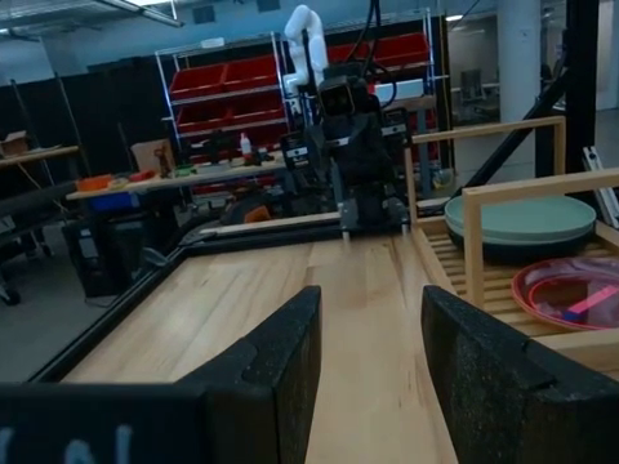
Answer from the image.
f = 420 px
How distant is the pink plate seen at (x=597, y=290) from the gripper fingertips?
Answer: Roughly 43.9 centimetres.
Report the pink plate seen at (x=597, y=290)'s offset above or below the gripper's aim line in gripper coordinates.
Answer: Down: 15.5 centimetres.
